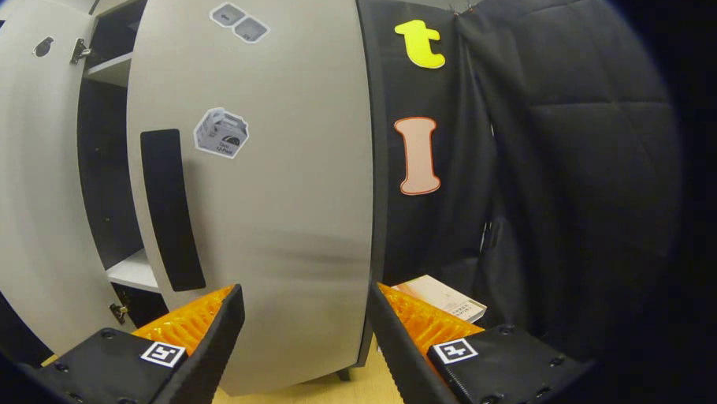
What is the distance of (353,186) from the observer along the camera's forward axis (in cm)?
26.6

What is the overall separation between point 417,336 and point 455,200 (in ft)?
2.983

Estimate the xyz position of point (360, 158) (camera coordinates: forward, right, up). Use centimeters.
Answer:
(26.2, 0.3, 5.2)

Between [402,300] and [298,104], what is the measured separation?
20.8 cm

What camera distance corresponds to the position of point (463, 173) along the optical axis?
2.984ft

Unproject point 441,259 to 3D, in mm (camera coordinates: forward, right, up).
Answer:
(956, 345, -265)

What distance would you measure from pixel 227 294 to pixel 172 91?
0.200 meters

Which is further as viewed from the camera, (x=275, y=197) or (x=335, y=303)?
(x=335, y=303)

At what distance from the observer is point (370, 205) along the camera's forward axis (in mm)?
282

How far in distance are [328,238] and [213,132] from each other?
0.170 m

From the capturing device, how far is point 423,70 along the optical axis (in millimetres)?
820

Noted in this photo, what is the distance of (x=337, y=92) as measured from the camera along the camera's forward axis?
234 mm

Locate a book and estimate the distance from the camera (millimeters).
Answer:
(441, 297), 634 millimeters

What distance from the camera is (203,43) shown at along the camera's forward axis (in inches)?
6.22

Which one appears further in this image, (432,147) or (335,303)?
(432,147)

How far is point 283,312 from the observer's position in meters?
0.264

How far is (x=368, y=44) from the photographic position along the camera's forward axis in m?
0.236

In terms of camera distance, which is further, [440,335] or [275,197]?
[275,197]
